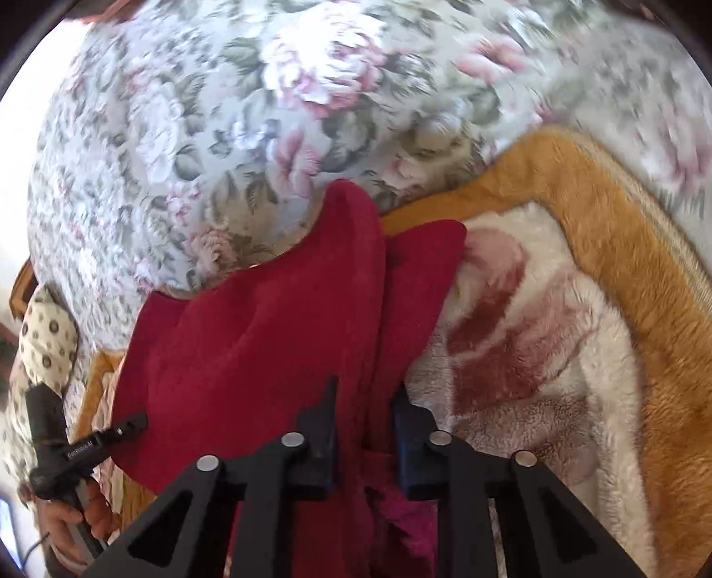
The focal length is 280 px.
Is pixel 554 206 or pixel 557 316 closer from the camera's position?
pixel 557 316

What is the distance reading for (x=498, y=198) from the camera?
0.189m

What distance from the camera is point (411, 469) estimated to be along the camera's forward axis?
0.211 ft

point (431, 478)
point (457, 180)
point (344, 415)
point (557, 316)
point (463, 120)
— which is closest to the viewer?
point (431, 478)

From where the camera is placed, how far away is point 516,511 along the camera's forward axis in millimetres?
45

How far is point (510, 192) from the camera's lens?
0.597 ft

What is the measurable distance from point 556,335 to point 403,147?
187 millimetres

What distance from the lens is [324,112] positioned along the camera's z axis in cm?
21.0

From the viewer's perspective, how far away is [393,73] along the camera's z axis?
0.592 ft

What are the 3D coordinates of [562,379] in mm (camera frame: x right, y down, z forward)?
(94, 39, 96)

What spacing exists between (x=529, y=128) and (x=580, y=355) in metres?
0.189

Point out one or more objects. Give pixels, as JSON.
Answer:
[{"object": "patterned cream cushion", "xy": [47, 342]}]

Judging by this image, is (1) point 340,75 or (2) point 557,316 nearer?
(2) point 557,316

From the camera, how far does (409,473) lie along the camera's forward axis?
6.3cm

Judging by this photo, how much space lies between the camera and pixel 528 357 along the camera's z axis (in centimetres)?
11.3

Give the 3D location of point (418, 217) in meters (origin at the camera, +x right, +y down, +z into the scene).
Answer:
(0.051, -0.060, 0.224)

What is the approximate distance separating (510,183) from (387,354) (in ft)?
0.555

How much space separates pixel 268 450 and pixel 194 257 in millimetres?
320
